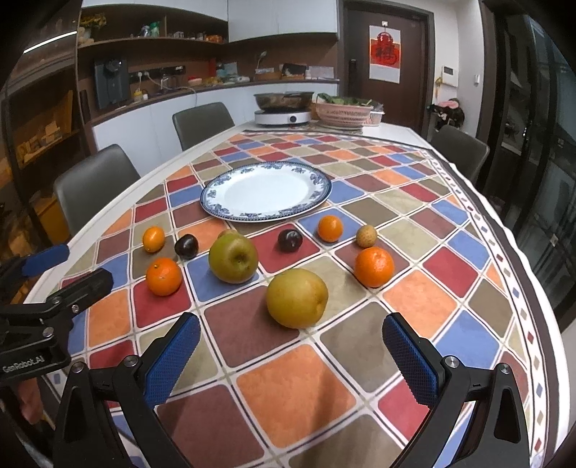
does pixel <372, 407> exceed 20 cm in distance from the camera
No.
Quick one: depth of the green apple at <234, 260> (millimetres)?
195 mm, roughly.
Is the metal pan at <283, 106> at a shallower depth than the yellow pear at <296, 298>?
No.
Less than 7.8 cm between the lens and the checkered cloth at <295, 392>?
No.
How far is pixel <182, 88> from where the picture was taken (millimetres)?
1169 mm, roughly.
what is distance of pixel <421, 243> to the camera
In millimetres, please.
I'd estimate 257 mm.
